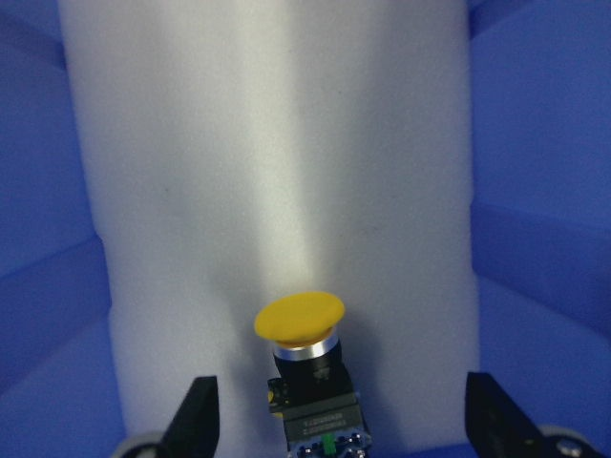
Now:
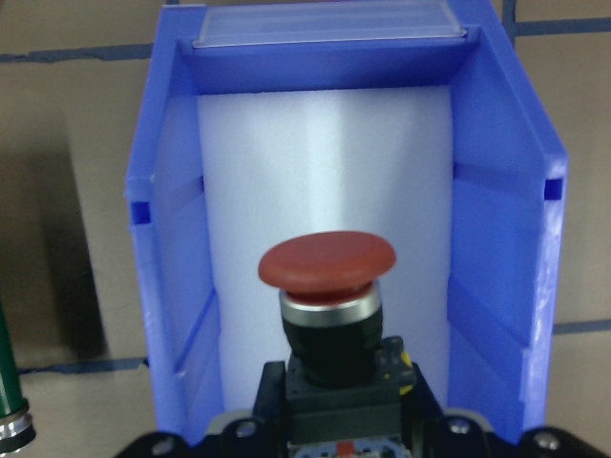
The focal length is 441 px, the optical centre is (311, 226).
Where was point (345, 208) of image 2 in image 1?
[300, 91]
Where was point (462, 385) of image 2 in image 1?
[504, 371]
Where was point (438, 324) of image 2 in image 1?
[458, 278]
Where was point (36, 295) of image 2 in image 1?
out of view
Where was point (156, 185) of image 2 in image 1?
out of view
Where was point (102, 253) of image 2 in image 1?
out of view
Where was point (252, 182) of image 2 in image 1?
[145, 50]
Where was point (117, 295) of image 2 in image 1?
out of view
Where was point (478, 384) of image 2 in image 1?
[537, 362]
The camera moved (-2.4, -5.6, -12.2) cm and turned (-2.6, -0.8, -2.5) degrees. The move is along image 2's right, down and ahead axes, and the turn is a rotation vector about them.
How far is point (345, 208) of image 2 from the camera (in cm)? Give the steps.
Match in image 1: (300, 91)
Lens distortion: small
Without the rotation = (300, 91) rotated by (2.6, 0.8, 2.5) degrees = (312, 69)
Disparity in y = 69 - 208 = -139 px
Pixels from centre = 69 - 226 = -157 px
Depth = (focal length * move down - pixels from centre * move ahead) / disparity = (441 * (-5.6) - (-157) * (-12.2)) / (-139) = (-2469.6 - 1915.4) / (-139) = -4385 / (-139) = 31.5 cm
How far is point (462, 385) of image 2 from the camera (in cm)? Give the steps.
Match in image 1: (504, 371)
Lens distortion: small
Without the rotation = (504, 371) rotated by (2.6, 0.8, 2.5) degrees = (503, 358)
Disparity in x = 503 - 462 = 41 px
Pixels from centre = 503 - 311 = 192 px
Depth = (focal length * move right - pixels from centre * move ahead) / disparity = (441 * (-2.4) - 192 * (-12.2)) / 41 = (-1058.4 - (-2342.4)) / 41 = 1284 / 41 = 31.3 cm
